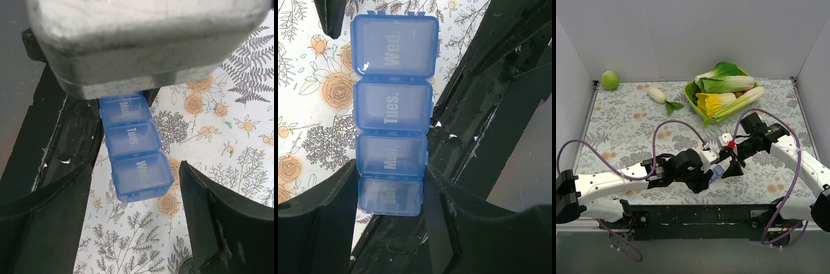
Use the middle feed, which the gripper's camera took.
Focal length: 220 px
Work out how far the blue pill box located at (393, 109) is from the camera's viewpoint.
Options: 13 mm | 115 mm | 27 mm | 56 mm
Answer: 115 mm
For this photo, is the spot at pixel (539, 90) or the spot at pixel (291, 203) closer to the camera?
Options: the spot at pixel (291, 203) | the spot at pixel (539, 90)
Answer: the spot at pixel (291, 203)
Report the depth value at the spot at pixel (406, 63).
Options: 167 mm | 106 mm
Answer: 106 mm
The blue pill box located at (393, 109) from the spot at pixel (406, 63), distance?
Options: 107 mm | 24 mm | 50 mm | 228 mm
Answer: 24 mm
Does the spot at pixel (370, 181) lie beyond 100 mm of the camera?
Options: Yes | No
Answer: Yes
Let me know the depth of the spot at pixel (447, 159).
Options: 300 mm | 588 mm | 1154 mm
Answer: 300 mm
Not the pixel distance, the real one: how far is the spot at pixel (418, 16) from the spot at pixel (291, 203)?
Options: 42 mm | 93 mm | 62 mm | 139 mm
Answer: 93 mm
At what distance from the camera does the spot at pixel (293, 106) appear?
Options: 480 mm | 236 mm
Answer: 236 mm
